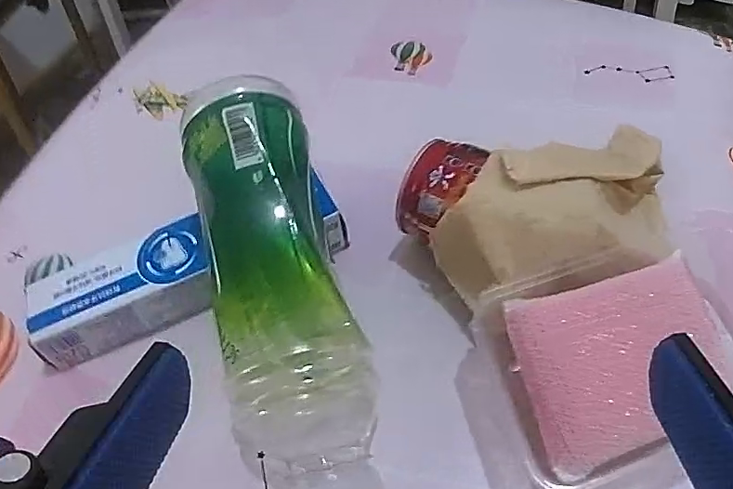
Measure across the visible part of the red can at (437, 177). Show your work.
True size: about 5.8 cm
Edges: (399, 229), (464, 142)
Apparent size = sqrt((464 - 399)^2 + (229 - 142)^2) = 109 px
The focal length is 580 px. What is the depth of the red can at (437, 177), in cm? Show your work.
Depth = focal length * true size / apparent size = 580 * 5.8 / 109 = 30.9 cm
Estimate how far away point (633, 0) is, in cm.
127.7
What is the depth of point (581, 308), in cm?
25.2
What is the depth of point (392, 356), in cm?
29.2
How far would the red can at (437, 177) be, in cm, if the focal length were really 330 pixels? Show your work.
Depth = focal length * true size / apparent size = 330 * 5.8 / 109 = 17.6 cm
